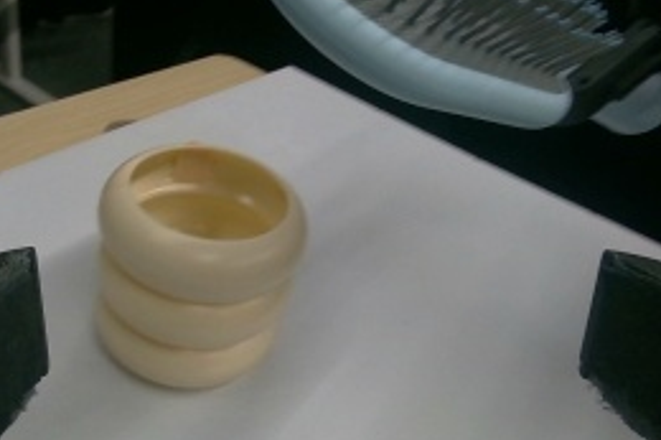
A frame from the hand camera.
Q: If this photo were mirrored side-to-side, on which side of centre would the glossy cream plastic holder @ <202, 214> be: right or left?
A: right
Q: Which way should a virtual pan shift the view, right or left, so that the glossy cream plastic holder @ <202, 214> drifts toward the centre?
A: left
